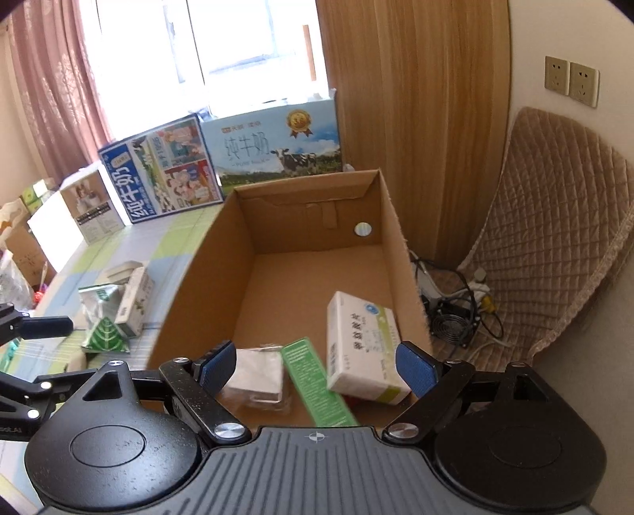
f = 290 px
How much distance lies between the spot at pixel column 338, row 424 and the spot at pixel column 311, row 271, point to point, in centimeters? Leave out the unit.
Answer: 25.6
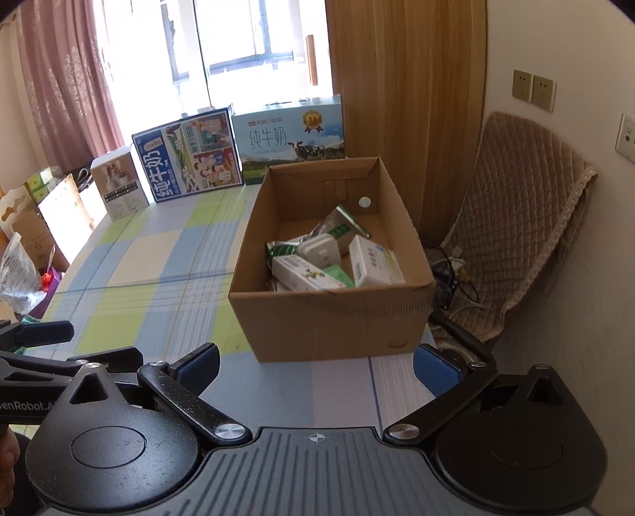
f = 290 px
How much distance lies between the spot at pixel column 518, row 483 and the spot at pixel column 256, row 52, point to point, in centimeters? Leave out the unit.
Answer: 316.9
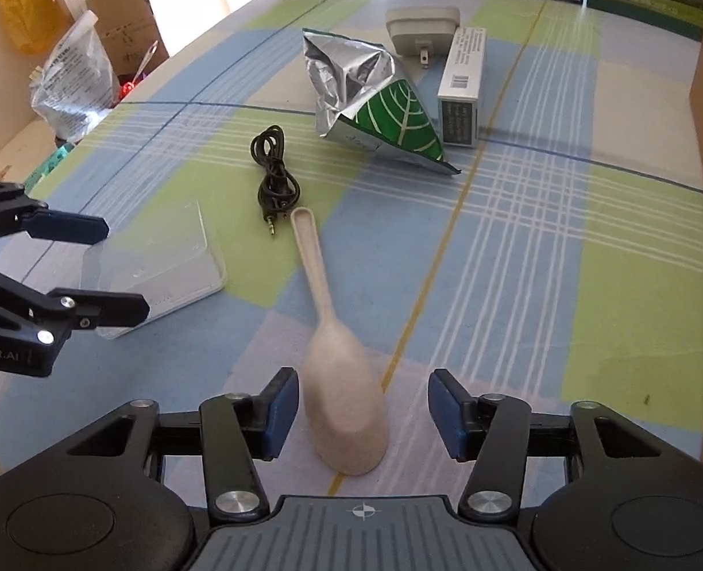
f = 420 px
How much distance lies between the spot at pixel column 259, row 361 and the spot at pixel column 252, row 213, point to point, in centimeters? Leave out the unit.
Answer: 10.6
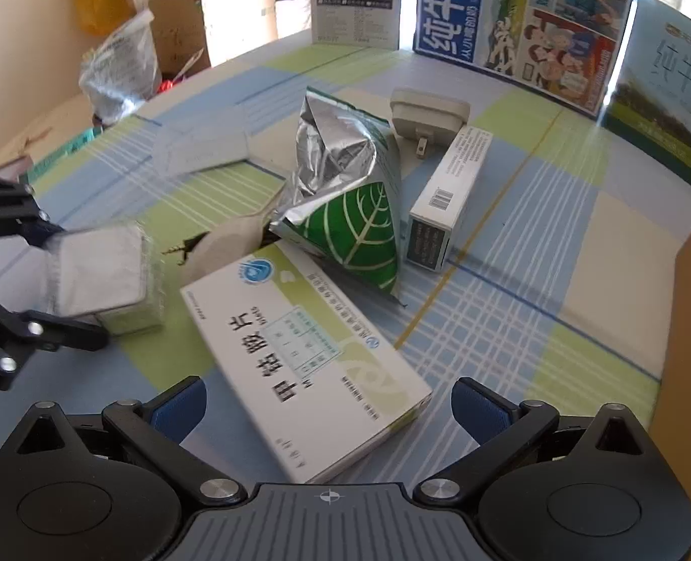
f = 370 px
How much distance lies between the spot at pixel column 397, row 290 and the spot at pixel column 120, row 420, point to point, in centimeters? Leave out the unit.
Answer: 17.2
